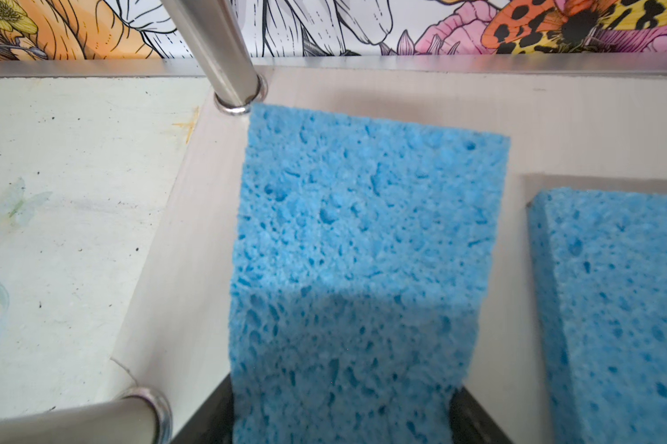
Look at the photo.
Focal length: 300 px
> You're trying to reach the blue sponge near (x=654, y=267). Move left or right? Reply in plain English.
The blue sponge near (x=654, y=267) lies to the gripper's right.
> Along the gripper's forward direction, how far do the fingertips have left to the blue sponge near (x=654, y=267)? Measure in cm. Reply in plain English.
Projected onto the approach axis, the distance from the fingertips to the blue sponge near (x=654, y=267) comes to 2 centimeters.
